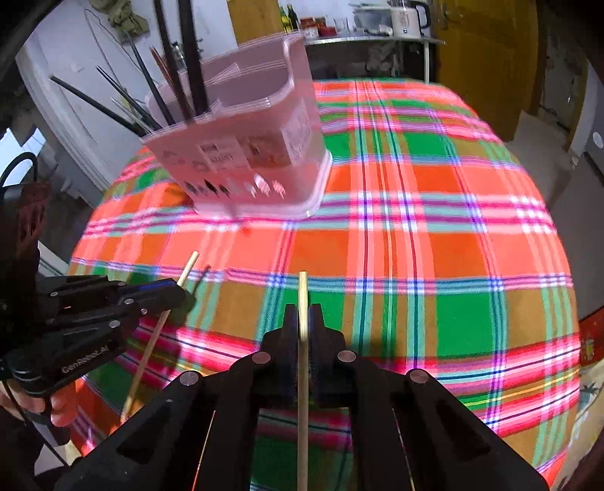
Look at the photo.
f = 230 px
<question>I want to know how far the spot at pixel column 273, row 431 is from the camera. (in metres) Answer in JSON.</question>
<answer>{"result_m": 0.118}</answer>
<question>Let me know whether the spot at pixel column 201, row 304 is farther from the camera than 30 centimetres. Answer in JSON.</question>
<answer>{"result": false}</answer>
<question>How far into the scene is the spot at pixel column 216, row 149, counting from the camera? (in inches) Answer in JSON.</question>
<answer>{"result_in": 6.0}</answer>
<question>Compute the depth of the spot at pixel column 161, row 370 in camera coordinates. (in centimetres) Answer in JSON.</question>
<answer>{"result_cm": 15.6}</answer>
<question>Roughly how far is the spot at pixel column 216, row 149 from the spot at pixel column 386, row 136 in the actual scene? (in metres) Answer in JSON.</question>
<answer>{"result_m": 0.185}</answer>
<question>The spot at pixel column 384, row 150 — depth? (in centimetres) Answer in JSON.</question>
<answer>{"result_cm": 21.8}</answer>
